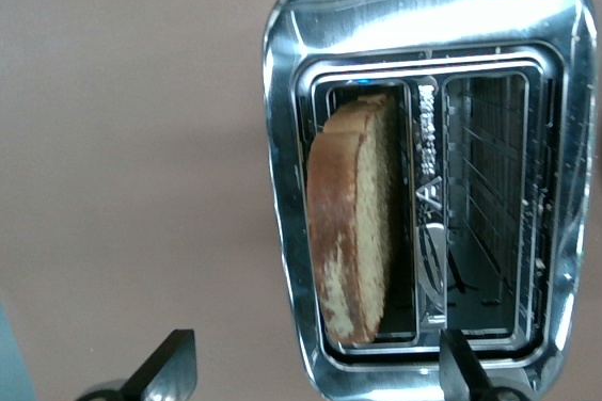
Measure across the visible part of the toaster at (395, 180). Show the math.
True span ≈ 15.0 cm
Endpoints: (273, 187), (590, 170)
Span in the image = √((590 - 273)² + (187 - 170)²) = 317 px
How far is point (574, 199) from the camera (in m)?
0.196
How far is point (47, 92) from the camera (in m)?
0.379
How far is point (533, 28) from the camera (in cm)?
17.4
